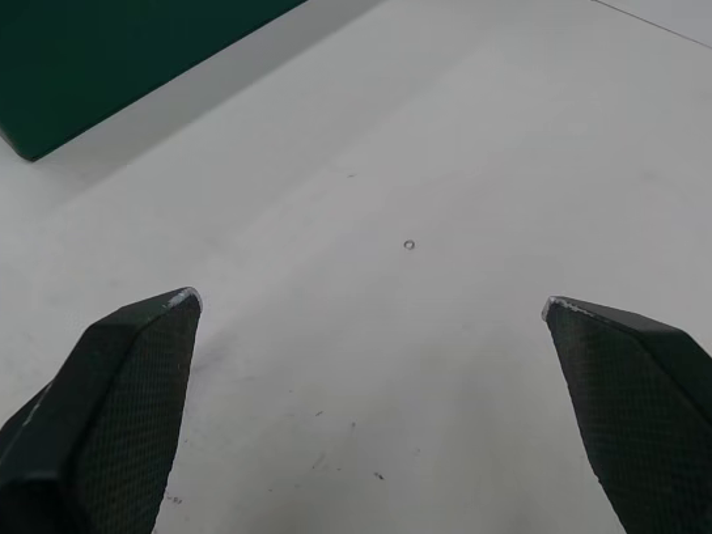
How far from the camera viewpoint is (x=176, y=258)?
14.9cm

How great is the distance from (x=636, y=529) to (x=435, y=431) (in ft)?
0.170

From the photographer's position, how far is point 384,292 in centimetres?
14.3

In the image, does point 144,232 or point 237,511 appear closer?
point 237,511

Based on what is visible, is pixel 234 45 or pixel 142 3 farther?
pixel 234 45

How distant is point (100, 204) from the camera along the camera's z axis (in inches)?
6.32

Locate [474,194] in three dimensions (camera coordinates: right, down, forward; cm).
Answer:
(3.7, -2.3, 16.4)

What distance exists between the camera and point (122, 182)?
0.166 metres

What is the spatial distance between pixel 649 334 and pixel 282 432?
0.267 feet

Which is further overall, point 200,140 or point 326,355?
point 200,140

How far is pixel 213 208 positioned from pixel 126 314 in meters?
0.086

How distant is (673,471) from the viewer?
0.067 m

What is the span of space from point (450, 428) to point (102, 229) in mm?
117

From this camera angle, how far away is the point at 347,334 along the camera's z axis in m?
0.136

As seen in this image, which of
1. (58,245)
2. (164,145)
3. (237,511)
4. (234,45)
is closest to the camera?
(237,511)

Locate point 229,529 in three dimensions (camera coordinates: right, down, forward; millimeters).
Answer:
(-27, 56, 107)

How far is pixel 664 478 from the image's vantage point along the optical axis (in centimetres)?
6.9

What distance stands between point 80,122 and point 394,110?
4.41 inches

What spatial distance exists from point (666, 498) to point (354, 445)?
68 millimetres

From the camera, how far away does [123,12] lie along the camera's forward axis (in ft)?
0.540

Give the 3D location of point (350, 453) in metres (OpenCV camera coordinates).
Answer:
(-0.002, 0.044, 0.120)

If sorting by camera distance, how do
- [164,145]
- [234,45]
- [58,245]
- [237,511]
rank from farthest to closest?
[234,45]
[164,145]
[58,245]
[237,511]

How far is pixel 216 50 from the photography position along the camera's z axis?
0.669ft
